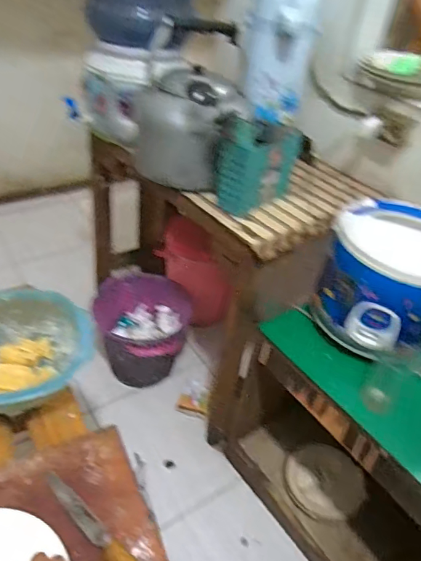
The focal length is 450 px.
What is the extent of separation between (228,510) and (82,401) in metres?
0.525

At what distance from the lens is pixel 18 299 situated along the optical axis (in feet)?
2.636

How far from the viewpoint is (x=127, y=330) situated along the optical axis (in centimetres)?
146.8

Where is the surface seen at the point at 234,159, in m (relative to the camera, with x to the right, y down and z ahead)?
(0.047, -0.235, 0.869)

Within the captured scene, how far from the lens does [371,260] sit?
0.803 meters

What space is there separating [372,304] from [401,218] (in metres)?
0.162

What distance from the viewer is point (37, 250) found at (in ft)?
7.562

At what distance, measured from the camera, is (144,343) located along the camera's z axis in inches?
52.18

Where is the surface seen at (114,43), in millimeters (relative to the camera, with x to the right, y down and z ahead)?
(-215, -532, 1007)

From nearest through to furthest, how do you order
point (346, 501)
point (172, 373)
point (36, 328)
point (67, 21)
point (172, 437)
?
point (36, 328)
point (346, 501)
point (172, 437)
point (172, 373)
point (67, 21)

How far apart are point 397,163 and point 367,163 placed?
9.2cm

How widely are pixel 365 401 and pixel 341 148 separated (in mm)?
619

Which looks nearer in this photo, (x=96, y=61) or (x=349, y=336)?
(x=349, y=336)

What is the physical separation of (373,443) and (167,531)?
23.69 inches

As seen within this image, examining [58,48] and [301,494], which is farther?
[58,48]

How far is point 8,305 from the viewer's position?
2.640 ft

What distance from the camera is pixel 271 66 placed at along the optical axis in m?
0.933

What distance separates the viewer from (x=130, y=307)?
1.462 metres

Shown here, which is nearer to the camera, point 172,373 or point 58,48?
point 172,373

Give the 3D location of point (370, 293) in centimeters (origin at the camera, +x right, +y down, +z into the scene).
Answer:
(28.5, 2.3, 80.2)

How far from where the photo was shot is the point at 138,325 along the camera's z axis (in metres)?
1.461

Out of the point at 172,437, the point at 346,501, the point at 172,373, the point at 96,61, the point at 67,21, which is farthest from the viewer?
the point at 67,21

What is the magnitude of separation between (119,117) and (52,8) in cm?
151.2
